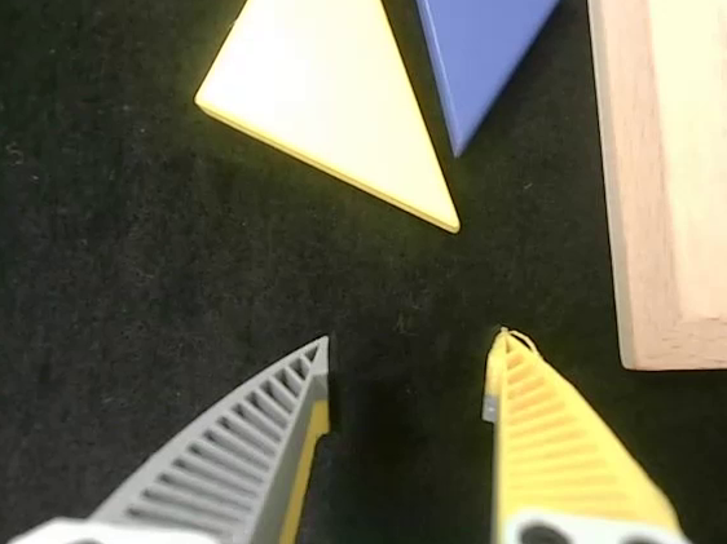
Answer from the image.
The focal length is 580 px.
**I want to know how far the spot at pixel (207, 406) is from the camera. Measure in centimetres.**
13.5 centimetres

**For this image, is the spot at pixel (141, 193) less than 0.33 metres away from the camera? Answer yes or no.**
yes

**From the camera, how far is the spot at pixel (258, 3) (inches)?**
5.4 inches

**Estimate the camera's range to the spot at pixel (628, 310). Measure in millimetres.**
127 millimetres

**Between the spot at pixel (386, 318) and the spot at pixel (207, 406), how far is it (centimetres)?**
4.5 centimetres

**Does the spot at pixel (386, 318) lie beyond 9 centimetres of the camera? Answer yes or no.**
yes

